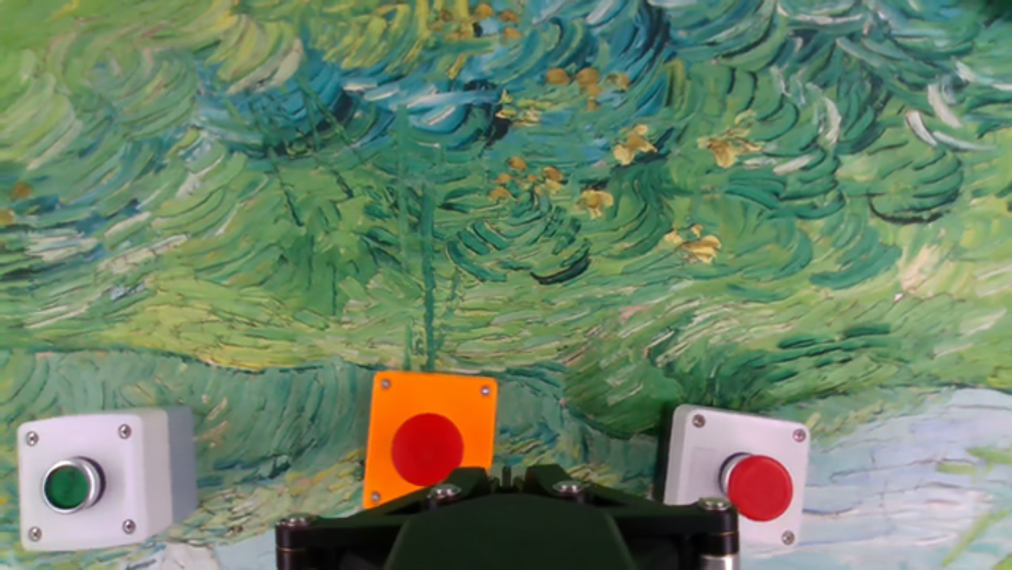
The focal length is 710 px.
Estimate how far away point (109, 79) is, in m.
0.489
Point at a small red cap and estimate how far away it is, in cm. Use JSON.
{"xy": [761, 488], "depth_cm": 38.4}
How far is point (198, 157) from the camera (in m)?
0.487
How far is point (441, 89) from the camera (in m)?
0.493
